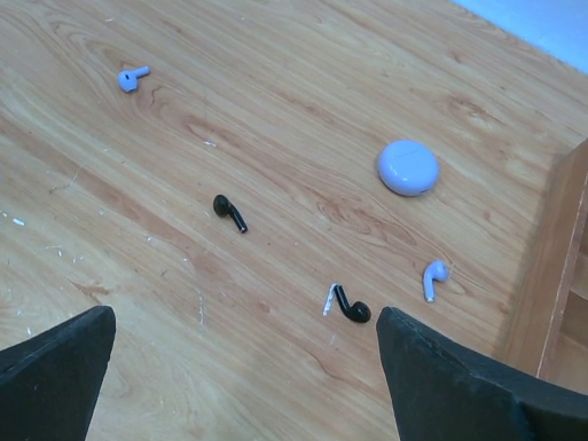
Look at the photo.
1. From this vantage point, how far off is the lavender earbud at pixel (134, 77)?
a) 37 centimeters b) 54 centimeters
a
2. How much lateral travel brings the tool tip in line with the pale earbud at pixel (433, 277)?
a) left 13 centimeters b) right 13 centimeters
b
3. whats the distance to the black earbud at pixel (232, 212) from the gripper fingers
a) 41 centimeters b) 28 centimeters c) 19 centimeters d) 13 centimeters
c
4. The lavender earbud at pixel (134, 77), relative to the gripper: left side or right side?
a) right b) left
b
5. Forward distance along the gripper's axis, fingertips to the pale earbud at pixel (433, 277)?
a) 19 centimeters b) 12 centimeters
b
